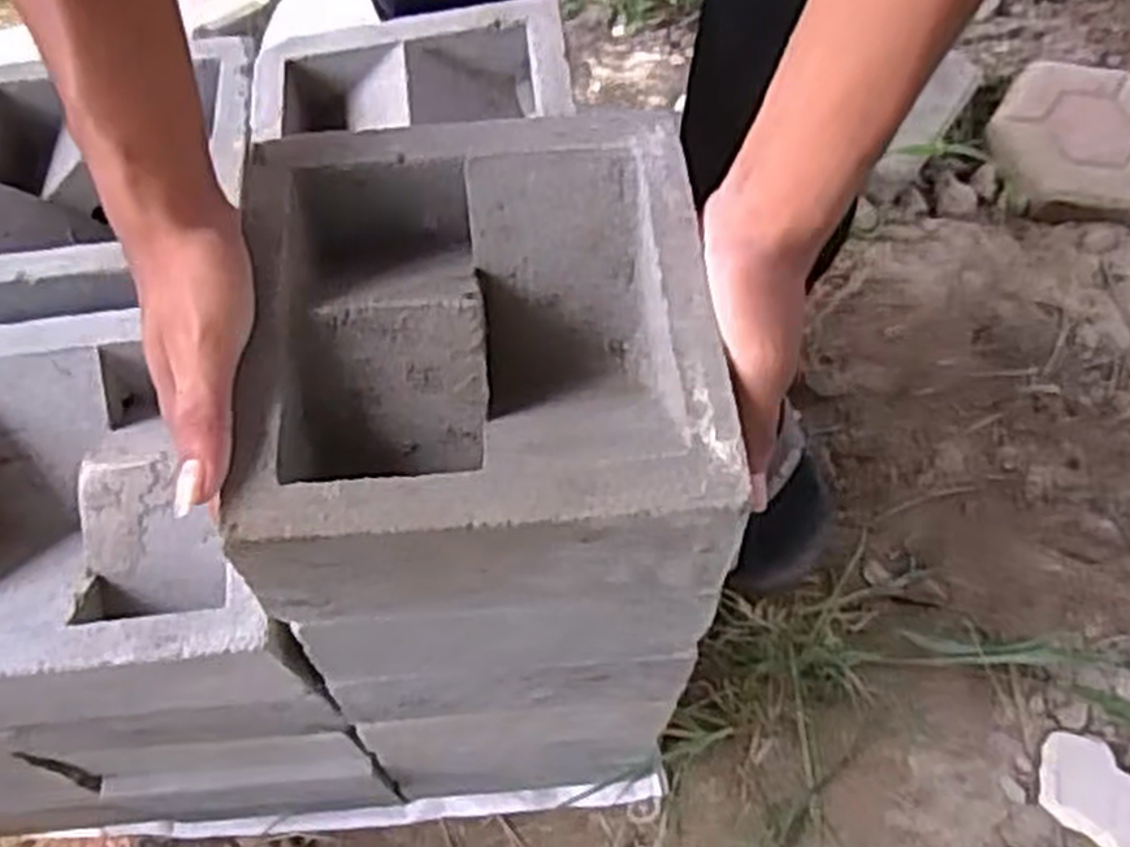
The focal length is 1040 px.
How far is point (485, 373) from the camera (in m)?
0.416
